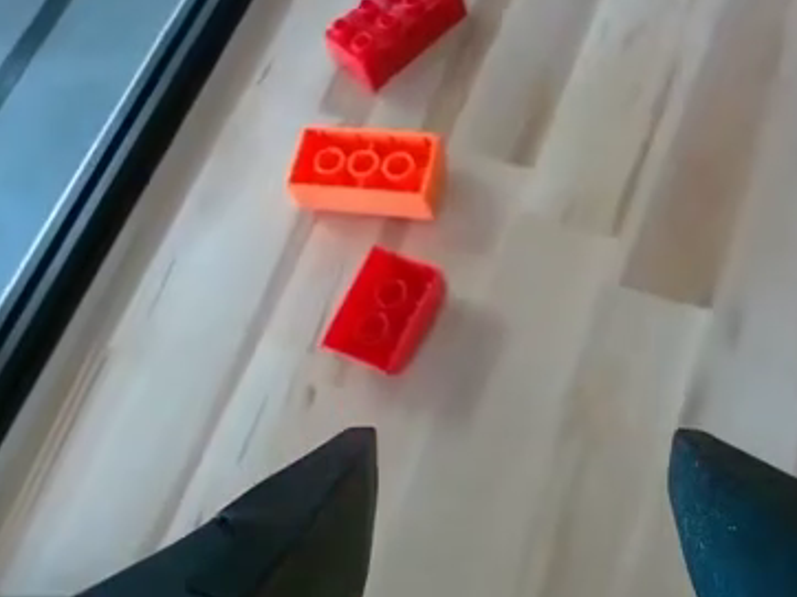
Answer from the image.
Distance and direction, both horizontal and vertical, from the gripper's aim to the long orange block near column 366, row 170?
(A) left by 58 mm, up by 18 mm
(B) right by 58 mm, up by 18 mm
A
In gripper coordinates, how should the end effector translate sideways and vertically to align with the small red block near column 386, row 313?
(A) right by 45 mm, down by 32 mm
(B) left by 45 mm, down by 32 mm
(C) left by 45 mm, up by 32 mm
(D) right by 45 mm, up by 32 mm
B
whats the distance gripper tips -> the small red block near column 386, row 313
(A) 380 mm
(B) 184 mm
B
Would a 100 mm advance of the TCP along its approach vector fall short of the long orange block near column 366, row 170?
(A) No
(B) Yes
B
